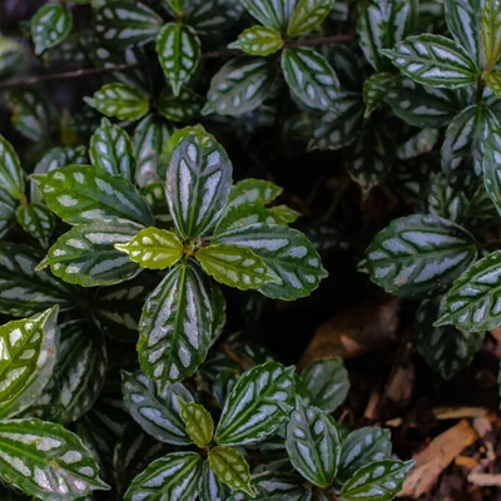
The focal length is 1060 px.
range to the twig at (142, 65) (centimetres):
72
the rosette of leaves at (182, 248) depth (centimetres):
54
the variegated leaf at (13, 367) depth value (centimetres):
54
